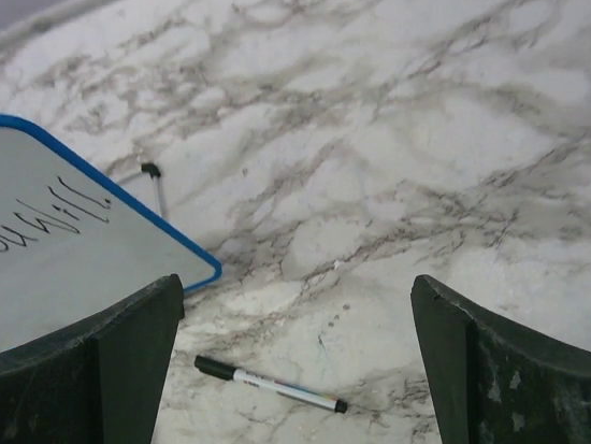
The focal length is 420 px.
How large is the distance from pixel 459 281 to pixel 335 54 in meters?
0.246

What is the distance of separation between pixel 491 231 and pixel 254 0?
0.355 metres

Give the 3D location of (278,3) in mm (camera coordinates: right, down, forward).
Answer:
(-18, -235, 458)

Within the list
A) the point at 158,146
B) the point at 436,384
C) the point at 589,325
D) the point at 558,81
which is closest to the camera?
the point at 436,384

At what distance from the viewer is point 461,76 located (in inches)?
14.21

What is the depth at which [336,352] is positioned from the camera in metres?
0.341

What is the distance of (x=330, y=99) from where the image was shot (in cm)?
40.3

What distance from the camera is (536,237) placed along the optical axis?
30.7cm

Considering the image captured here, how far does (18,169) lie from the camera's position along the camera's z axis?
24.9 cm

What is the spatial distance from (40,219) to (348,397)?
25.9cm

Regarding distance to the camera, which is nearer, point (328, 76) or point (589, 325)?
point (589, 325)

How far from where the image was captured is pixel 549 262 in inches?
11.81

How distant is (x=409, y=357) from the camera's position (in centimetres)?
31.9

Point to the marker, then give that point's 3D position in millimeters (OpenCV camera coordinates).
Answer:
(271, 384), at (-20, 137, 353)

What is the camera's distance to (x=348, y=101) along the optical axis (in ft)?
1.297

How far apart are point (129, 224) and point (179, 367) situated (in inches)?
6.36

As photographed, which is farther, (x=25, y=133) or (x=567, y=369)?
(x=25, y=133)

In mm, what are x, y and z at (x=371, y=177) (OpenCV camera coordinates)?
(66, -38, 368)
